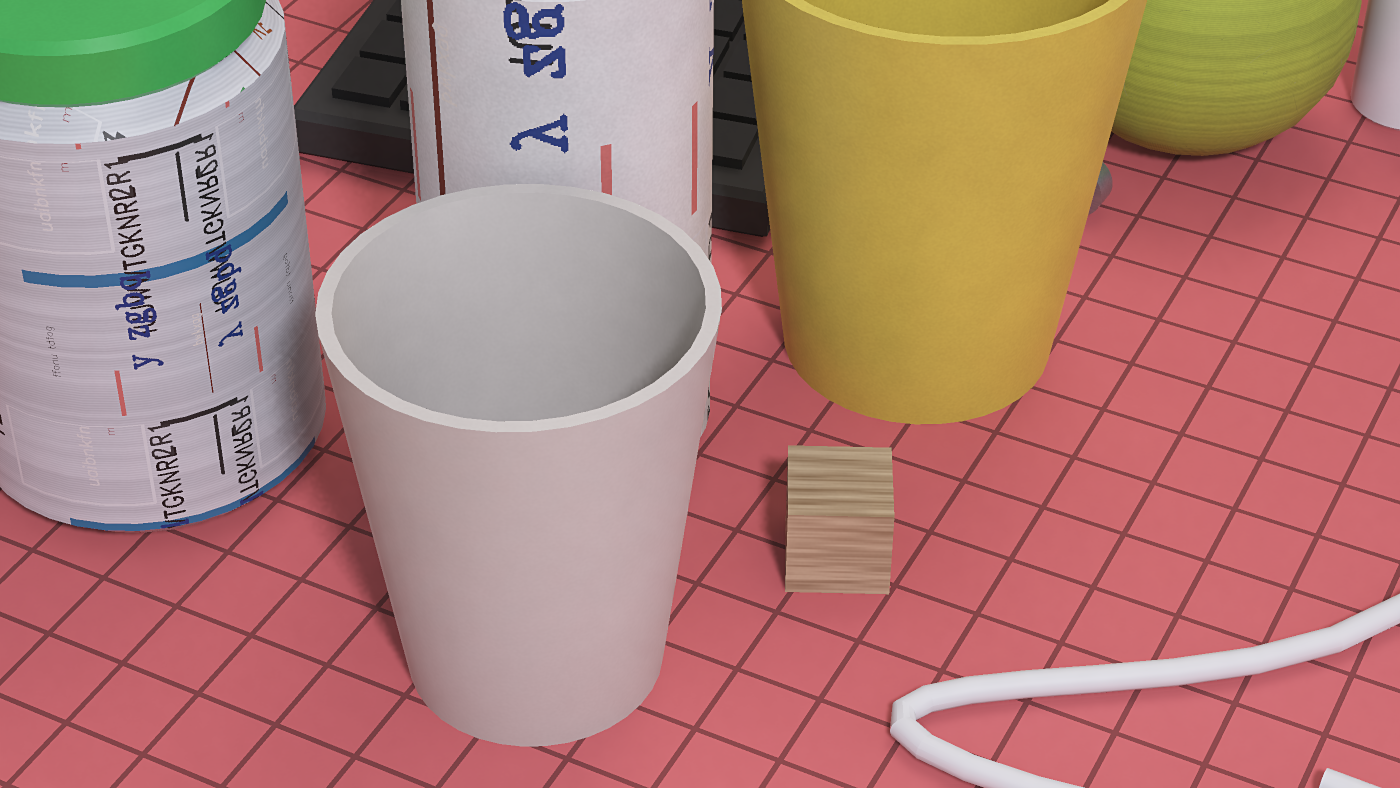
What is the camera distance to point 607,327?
0.55 metres

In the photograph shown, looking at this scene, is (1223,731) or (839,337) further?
(839,337)

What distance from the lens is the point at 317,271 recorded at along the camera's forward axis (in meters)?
0.67

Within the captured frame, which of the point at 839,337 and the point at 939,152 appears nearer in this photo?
the point at 939,152

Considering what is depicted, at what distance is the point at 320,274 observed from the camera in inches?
26.26

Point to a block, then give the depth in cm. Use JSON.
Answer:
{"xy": [839, 519], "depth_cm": 56.7}

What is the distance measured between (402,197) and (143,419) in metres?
0.14

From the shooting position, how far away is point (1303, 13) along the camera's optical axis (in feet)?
2.17

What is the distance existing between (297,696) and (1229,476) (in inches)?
8.45

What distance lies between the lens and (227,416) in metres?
0.58

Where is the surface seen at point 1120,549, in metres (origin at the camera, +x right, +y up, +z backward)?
(0.092, -0.034, -0.592)

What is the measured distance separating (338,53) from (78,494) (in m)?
0.18

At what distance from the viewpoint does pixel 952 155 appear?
564 mm

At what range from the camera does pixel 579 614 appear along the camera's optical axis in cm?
51.8

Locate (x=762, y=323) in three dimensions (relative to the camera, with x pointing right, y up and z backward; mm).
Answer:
(15, 17, -653)

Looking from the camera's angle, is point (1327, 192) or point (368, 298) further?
point (1327, 192)

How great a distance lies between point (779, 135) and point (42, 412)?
0.17m

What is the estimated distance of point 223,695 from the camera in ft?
1.82
